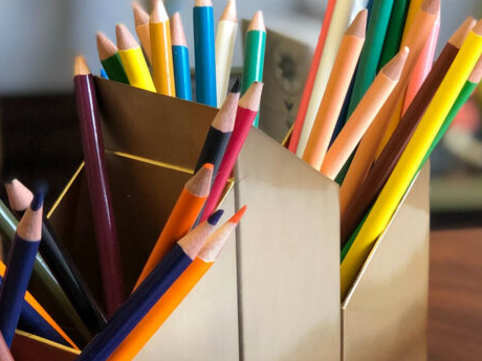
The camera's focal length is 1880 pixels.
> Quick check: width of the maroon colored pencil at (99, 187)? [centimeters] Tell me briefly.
Close to 0.7cm.
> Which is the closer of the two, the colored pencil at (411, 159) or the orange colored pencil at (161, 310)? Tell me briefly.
The orange colored pencil, I think.
